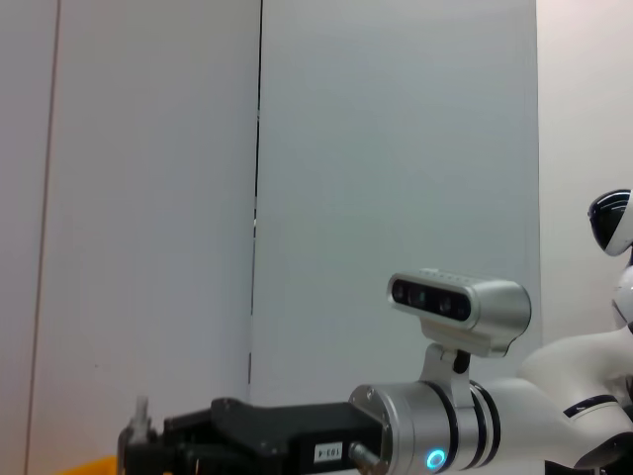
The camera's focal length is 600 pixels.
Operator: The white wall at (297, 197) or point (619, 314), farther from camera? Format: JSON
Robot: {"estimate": "point (619, 314)"}
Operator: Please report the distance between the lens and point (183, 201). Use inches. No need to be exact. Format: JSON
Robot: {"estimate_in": 29}
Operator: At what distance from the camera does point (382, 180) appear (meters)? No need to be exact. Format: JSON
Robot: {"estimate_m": 0.85}
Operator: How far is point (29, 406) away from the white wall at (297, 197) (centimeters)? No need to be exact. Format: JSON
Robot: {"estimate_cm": 49}
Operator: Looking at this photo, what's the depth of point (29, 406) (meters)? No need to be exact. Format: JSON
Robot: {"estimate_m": 0.51}
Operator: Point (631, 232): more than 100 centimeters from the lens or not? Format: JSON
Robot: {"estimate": true}
